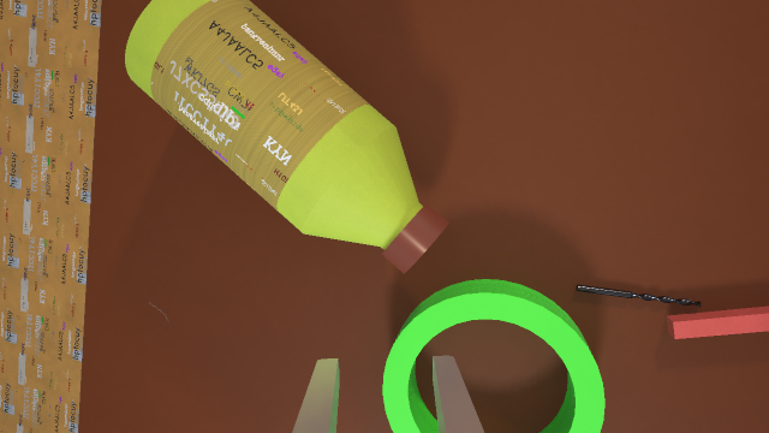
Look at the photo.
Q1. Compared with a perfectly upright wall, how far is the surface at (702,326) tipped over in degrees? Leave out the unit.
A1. 89

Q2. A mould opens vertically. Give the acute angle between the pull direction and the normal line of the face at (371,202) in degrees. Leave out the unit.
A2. 34

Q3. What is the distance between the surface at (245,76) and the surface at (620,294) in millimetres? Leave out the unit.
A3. 192

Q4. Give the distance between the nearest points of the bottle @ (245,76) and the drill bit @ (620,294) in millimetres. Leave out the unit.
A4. 71

